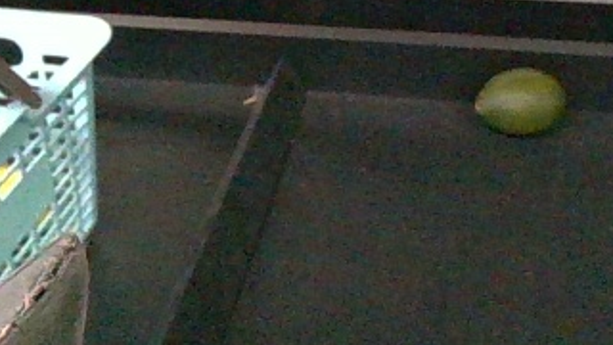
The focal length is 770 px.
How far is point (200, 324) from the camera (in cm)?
54.8
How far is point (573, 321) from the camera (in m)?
0.587
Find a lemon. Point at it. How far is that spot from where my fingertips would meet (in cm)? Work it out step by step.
Where the fingertips would meet: at (397, 266), depth ≈ 10.0 cm
Lemon: at (522, 100), depth ≈ 77.0 cm
Forward = object depth - fingertip depth = 77.0 - 10.0 = 67.0 cm
Right of the fingertips ≈ 17.8 cm
Down from the fingertips ≈ -1.7 cm
Straight-line distance = sqrt(forward^2 + right^2 + down^2) = sqrt(67.0^2 + 17.8^2 + (-1.7)^2) = 69.3 cm
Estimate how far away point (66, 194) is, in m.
0.604
